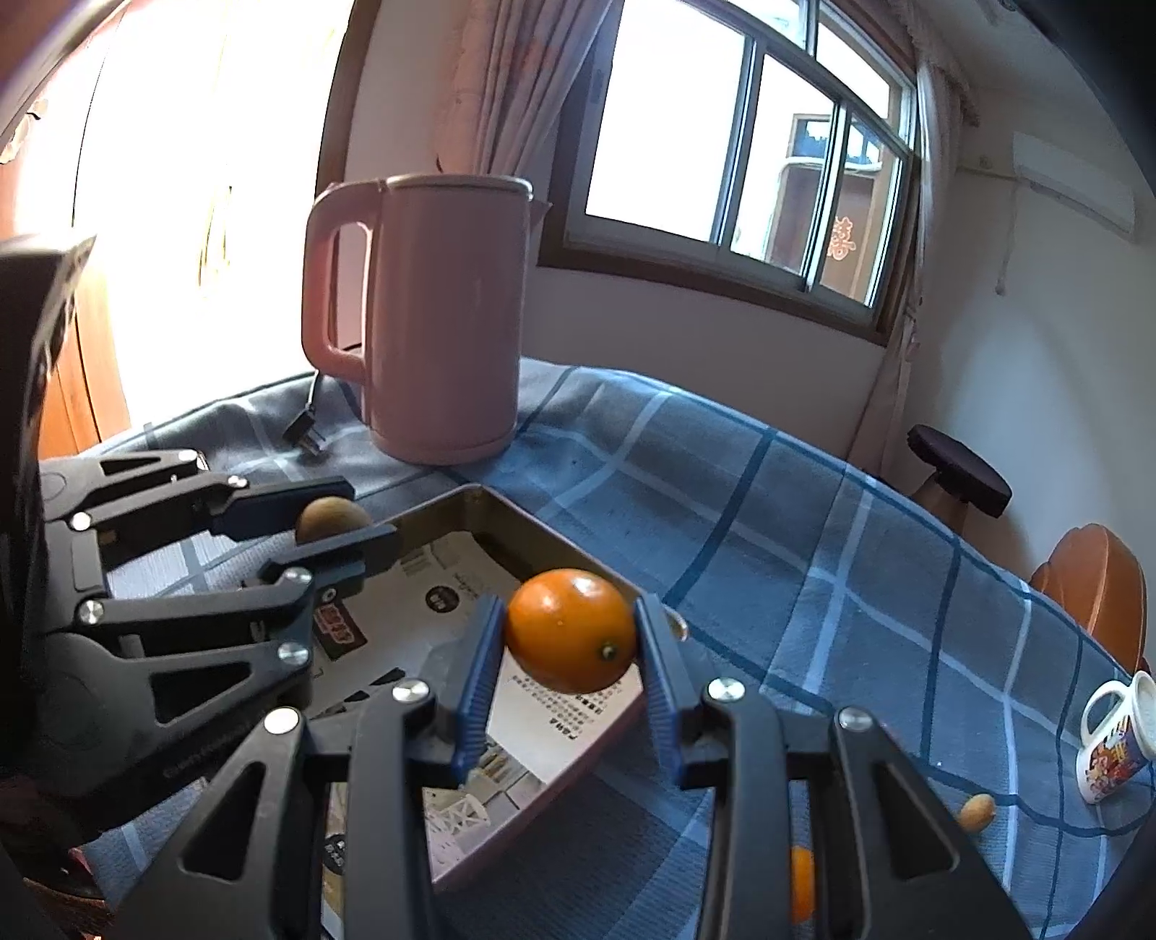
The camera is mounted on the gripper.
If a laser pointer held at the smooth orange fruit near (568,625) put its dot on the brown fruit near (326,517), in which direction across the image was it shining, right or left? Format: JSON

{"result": "left"}

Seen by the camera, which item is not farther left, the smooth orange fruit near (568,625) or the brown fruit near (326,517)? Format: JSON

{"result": "the smooth orange fruit"}

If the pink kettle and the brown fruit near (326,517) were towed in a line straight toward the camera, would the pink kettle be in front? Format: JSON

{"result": "no"}

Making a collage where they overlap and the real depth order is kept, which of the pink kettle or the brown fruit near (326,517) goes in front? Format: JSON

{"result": "the brown fruit"}

